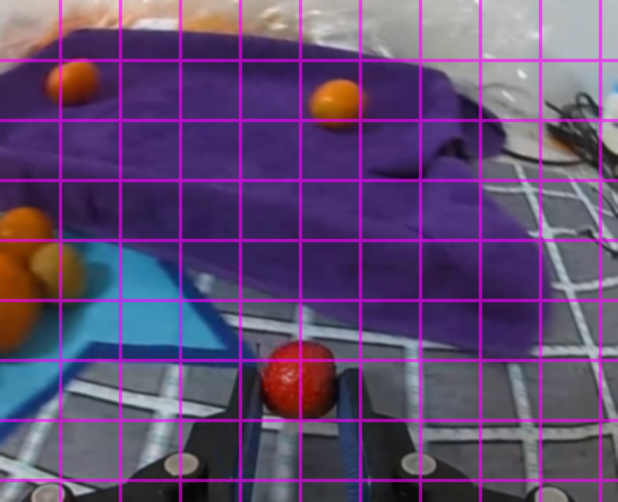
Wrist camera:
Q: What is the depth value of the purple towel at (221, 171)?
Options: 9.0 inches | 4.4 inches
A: 9.0 inches
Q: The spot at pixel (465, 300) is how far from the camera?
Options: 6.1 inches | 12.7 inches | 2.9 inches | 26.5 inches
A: 6.1 inches
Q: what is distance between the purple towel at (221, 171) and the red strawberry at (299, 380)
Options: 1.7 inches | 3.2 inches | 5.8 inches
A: 5.8 inches
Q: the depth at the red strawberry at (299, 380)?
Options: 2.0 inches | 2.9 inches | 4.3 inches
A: 4.3 inches
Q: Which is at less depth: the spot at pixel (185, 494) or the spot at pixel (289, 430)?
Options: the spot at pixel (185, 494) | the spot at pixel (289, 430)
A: the spot at pixel (185, 494)
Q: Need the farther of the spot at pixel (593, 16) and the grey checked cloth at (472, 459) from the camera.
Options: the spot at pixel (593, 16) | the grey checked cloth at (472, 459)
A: the spot at pixel (593, 16)
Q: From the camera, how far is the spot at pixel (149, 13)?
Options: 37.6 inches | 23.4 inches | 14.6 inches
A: 14.6 inches
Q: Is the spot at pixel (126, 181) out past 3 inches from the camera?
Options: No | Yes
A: Yes
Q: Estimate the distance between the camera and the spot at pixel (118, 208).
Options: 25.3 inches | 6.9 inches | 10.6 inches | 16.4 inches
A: 6.9 inches
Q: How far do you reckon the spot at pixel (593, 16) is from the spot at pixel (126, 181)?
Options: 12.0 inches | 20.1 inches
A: 20.1 inches
